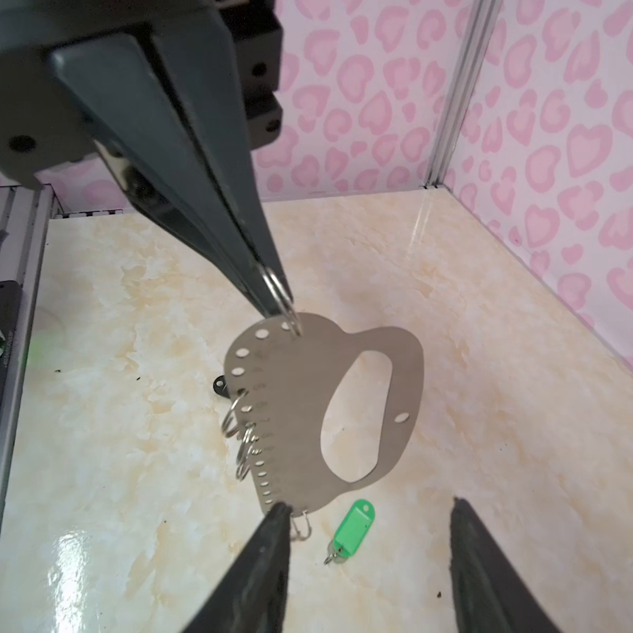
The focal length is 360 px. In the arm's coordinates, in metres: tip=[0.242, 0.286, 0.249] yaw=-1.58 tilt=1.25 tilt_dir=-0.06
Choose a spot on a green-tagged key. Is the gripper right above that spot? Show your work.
Green-tagged key: at (352, 530)
Spot straight below the gripper: (315, 631)
Error right in the picture ≈ 0.026 m
Error up in the picture ≈ 0.064 m
Picture right, in the arm's axes = (cos(yaw), sin(yaw)) = (cos(-1.58), sin(-1.58)) = (-0.009, -1.000)
Picture up, in the arm's axes = (-sin(yaw), cos(yaw)) = (1.000, -0.009)
Move = error right × picture right + error up × picture up = 0.026 × (-0.009, -1.000) + 0.064 × (1.000, -0.009) = (0.064, -0.027) m
New position = tip + move = (0.242, 0.286) + (0.064, -0.027) = (0.306, 0.259) m
Distance to move = √(0.064² + (-0.027)²) = 0.069 m
Lined up (within 0.02 m)? 0.069 ≥ 0.02, so no
